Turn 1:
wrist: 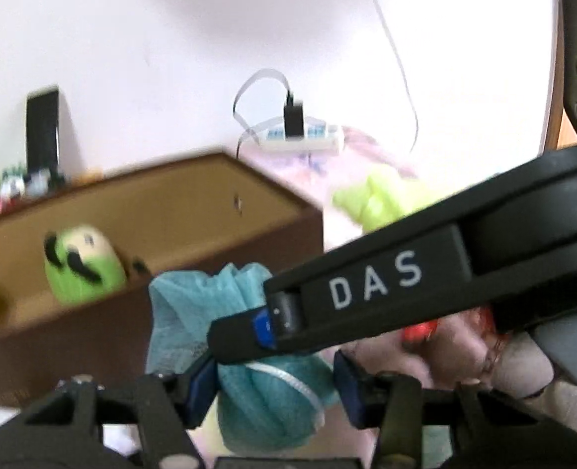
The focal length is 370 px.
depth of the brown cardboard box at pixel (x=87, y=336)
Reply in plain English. I'd say 18.2cm.
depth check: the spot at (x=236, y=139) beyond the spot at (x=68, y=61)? Yes
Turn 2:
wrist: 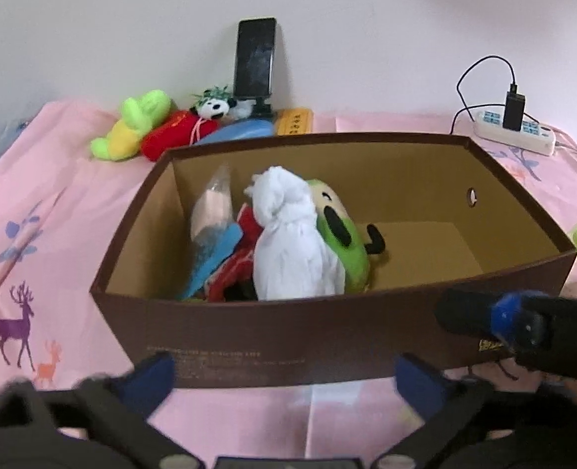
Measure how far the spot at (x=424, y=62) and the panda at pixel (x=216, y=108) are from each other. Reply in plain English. About 41.7cm.
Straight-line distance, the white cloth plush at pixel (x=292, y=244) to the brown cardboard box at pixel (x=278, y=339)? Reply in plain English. That's roughly 7.3cm.
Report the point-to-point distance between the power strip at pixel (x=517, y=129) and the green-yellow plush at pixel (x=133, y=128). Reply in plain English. I get 70.4cm.
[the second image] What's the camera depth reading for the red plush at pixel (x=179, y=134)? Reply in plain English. It's about 61.9cm away.
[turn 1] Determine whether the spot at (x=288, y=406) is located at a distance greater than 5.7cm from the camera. Yes
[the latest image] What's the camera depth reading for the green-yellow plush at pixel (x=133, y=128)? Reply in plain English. About 60.3cm from the camera.
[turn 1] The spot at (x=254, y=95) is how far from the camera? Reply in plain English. Estimated at 76.7cm.
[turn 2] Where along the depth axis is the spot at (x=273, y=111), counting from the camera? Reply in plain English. That's 74.0cm.
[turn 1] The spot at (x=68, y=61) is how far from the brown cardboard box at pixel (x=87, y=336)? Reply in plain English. It's about 64.4cm.
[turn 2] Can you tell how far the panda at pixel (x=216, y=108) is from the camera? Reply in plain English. Somewhere near 64.5cm.
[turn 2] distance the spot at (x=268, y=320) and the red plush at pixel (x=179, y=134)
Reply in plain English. Straight line: 51.2cm.
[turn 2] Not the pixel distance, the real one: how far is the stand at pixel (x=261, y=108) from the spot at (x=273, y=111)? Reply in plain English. Just about 4.1cm.
